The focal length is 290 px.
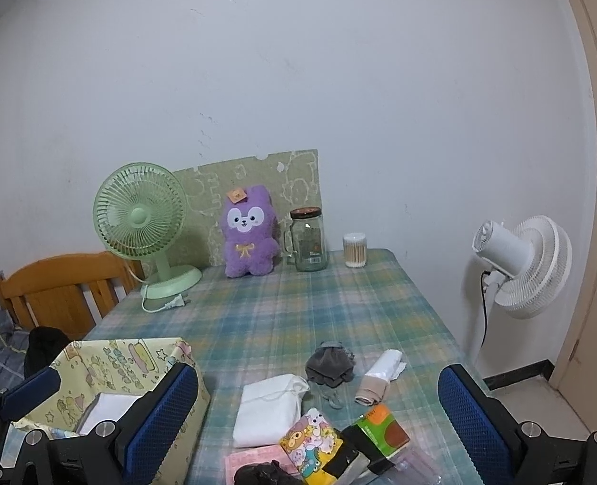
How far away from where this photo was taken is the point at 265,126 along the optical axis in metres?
0.706

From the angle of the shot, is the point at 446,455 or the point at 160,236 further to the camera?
the point at 160,236

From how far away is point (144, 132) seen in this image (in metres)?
0.702

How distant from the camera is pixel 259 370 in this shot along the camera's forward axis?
0.371 metres

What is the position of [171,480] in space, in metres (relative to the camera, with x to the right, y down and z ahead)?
(-0.120, 0.204, 0.177)

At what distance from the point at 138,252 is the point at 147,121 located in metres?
0.382

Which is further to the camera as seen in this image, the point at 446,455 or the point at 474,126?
the point at 474,126

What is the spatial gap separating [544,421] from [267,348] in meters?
1.226

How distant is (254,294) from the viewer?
0.603 meters

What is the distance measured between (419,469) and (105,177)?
3.178 ft

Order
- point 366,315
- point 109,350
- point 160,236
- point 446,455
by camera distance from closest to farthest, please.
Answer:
point 446,455 → point 109,350 → point 366,315 → point 160,236

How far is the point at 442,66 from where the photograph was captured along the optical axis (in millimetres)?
638

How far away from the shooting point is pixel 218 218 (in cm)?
77.6

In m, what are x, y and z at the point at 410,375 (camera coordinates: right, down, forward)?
(0.139, 0.164, 0.320)

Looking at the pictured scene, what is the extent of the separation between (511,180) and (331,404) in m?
0.841

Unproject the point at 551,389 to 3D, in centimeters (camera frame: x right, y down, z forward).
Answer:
(117.0, 63.2, 84.2)

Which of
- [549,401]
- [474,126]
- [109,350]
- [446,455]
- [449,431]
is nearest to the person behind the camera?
[446,455]

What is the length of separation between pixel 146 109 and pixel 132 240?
39.0 centimetres

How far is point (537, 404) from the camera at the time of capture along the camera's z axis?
0.805m

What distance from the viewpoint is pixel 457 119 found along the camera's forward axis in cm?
67.9

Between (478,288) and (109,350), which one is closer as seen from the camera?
(109,350)

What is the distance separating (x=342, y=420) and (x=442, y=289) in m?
0.682

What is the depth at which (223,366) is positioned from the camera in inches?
15.31
